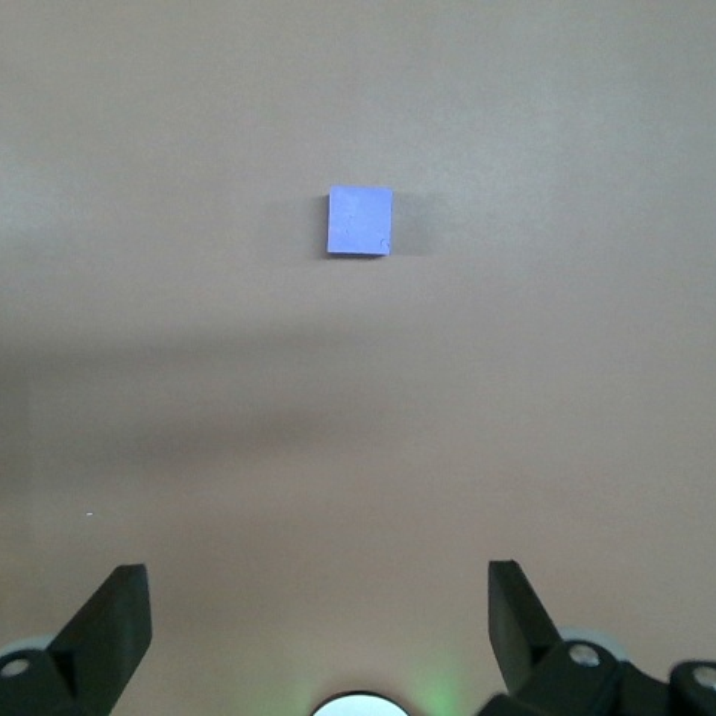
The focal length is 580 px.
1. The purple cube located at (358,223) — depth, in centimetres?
55.0 centimetres.
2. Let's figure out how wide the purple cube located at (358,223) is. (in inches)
2.3 inches.
